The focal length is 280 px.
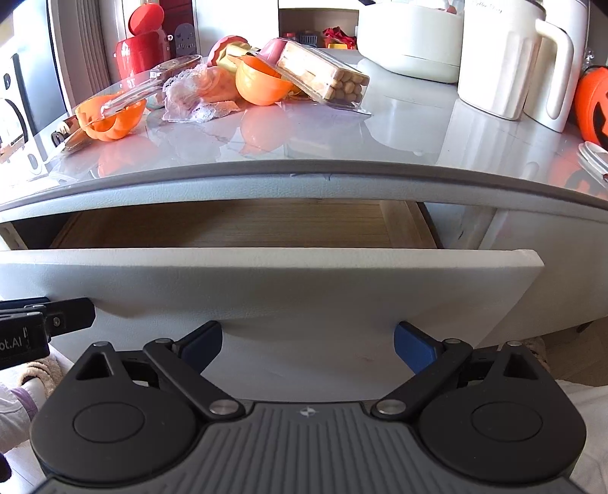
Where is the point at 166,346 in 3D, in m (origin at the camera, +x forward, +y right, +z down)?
(0.084, -0.047, 0.031)

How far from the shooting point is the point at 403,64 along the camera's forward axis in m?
0.273

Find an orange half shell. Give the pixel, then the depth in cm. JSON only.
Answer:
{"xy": [262, 86], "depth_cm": 15.7}

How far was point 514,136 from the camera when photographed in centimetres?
17.4

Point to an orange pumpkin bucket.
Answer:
(592, 106)

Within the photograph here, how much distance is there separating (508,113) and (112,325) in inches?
14.19

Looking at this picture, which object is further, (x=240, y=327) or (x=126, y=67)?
(x=126, y=67)

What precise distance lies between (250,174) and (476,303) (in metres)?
0.123

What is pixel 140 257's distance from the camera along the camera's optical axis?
100mm

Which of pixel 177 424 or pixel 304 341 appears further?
pixel 304 341

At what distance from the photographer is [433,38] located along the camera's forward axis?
0.232m

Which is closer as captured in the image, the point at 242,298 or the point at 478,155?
the point at 242,298

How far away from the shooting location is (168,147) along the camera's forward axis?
142 mm

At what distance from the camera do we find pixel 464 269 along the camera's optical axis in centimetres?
9.9

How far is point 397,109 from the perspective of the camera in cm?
18.1

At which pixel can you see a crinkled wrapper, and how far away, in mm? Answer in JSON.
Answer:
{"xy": [193, 99], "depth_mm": 158}

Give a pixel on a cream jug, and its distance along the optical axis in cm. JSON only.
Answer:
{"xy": [509, 57], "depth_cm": 15.3}

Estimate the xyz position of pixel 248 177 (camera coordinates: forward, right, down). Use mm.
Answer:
(129, -28, -37)

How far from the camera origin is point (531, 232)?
151 mm

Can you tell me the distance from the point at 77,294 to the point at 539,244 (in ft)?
0.990

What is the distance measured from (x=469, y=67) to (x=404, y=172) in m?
0.194
